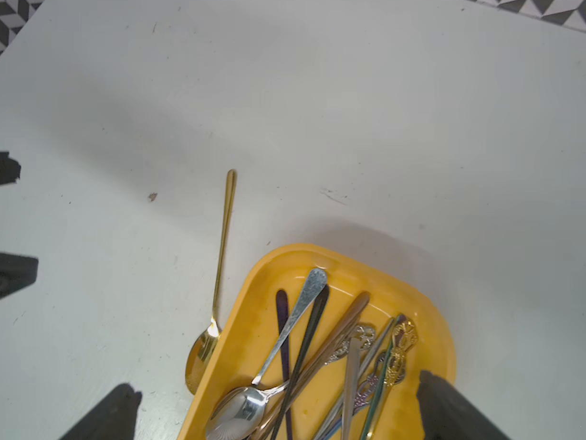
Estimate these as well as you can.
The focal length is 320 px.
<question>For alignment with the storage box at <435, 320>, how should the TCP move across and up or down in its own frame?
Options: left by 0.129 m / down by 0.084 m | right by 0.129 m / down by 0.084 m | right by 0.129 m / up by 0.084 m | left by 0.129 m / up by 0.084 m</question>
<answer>right by 0.129 m / down by 0.084 m</answer>
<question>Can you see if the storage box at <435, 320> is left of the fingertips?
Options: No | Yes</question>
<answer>No</answer>
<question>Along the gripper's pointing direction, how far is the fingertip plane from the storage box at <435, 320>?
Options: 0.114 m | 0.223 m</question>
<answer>0.114 m</answer>
